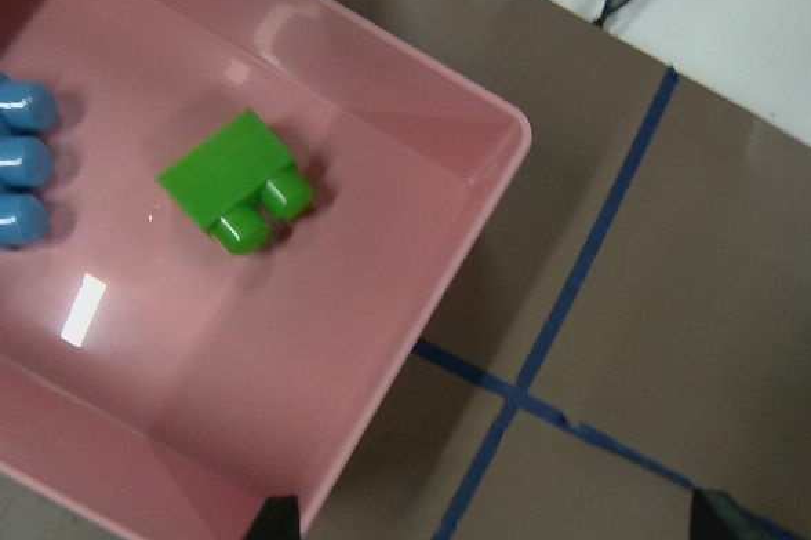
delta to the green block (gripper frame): Left 12.1 centimeters, up 9.8 centimeters, forward 18.9 centimeters.
